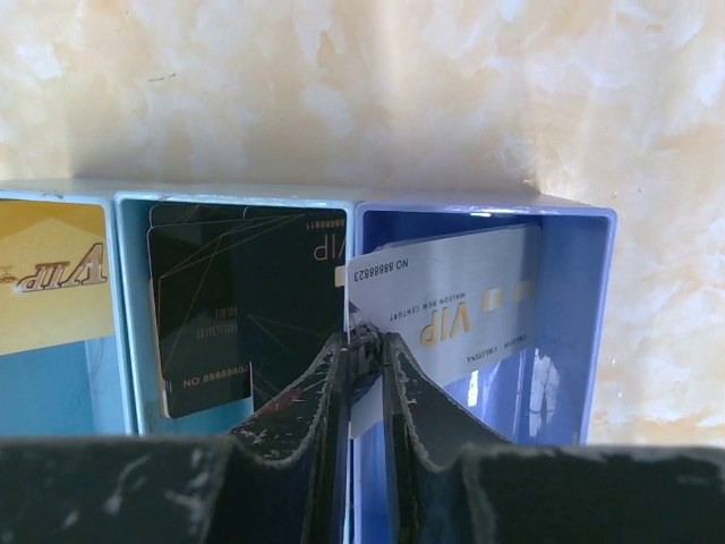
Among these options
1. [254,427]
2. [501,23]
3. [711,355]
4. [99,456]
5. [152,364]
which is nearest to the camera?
[99,456]

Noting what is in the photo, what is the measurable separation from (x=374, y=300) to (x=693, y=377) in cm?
16.9

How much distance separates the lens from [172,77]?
8.36 inches

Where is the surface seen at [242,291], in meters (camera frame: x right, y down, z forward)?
(-0.043, 0.007, 0.178)

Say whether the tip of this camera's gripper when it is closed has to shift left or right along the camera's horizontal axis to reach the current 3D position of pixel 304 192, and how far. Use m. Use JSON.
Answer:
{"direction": "left", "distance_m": 0.022}

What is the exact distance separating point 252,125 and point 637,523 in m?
0.210

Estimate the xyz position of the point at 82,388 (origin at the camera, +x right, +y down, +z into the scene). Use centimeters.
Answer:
(-13.7, 5.7, 24.3)

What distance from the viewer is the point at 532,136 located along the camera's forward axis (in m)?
0.200

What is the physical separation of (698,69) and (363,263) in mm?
161

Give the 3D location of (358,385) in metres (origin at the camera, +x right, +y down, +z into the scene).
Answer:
(-0.001, 0.031, 0.136)

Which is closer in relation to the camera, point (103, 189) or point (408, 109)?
point (103, 189)

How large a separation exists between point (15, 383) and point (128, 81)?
0.443 feet

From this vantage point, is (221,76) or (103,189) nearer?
(103,189)

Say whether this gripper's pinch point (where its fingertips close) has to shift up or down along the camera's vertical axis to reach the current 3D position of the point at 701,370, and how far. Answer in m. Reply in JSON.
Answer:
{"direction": "down", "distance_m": 0.023}

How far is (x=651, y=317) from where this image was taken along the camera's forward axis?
21.2cm

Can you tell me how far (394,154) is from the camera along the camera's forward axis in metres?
0.209

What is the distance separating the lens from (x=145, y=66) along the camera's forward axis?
0.698ft

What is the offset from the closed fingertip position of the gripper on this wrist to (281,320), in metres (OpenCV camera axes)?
(-0.033, -0.003, 0.040)

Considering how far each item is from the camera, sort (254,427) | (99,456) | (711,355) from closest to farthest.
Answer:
(99,456) → (254,427) → (711,355)

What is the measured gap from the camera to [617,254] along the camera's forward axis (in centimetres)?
20.7

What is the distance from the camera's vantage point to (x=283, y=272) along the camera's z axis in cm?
18.6

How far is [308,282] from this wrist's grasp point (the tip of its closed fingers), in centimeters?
5.2

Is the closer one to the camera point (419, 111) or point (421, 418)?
point (421, 418)

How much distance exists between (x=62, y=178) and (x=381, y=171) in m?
0.147

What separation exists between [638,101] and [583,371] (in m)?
0.114

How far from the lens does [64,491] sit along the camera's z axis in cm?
3.2

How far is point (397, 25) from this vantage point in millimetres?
197
